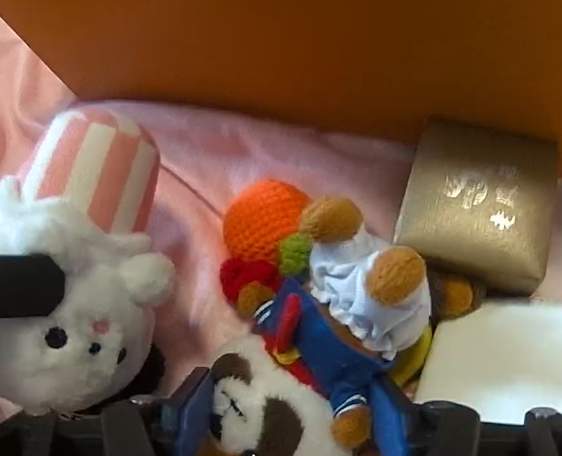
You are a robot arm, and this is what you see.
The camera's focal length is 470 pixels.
> Which object has the greater depth, the blue sailor suit @ column 333, row 342 or the orange crocheted ball @ column 265, row 214?
the orange crocheted ball
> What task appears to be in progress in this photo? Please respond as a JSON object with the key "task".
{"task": "handling or picking up soft toys with a gripper"}
> Work out which of the spot at pixel column 172, row 276 and the spot at pixel column 182, row 295 is closer to the camera.
the spot at pixel column 172, row 276
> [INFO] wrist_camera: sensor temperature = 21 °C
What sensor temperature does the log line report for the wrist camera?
The log line reports a sensor temperature of 21 °C.
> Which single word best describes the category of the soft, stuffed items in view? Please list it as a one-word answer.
Toys
> Estimate depth: the gold box @ column 481, row 207.
16.2 cm
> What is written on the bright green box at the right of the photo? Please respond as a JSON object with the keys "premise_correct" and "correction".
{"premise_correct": false, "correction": "The box with markings at the right is gold or brown, not bright green."}
